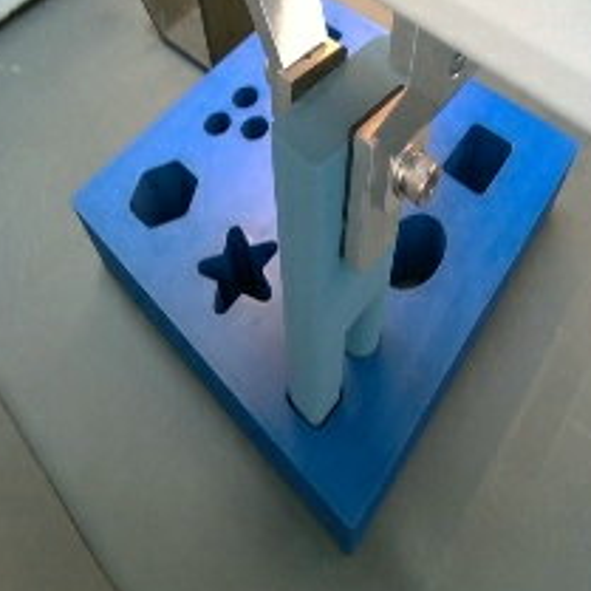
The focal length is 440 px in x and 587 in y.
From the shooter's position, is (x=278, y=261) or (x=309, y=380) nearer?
(x=309, y=380)

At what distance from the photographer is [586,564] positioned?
0.709ft

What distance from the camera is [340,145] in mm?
116

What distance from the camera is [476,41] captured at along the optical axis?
0.231ft

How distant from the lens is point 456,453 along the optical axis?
0.245 m

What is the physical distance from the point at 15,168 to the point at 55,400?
0.179 m

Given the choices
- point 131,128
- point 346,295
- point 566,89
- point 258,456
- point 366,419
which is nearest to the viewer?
point 566,89

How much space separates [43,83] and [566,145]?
438mm

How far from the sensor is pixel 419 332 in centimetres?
22.4

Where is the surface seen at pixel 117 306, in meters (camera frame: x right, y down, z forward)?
(-0.121, 0.006, 0.305)

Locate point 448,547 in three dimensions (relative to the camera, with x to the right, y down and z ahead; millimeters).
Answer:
(79, 98, 225)

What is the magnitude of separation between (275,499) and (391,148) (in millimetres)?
177

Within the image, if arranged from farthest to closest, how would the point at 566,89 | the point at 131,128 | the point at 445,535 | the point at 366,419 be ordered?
the point at 131,128 → the point at 445,535 → the point at 366,419 → the point at 566,89

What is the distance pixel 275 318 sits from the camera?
0.768ft

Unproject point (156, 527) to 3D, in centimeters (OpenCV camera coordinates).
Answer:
(-7.5, 9.5, 24.1)

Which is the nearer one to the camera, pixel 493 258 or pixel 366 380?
pixel 366 380

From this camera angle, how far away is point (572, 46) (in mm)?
61

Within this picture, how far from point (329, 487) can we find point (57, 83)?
0.388m

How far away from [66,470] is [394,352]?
0.639ft

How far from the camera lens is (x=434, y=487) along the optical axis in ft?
0.782

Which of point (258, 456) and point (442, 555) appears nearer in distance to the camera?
point (442, 555)

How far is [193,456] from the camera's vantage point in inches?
10.08

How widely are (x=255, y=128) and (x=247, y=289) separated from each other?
3.44 inches
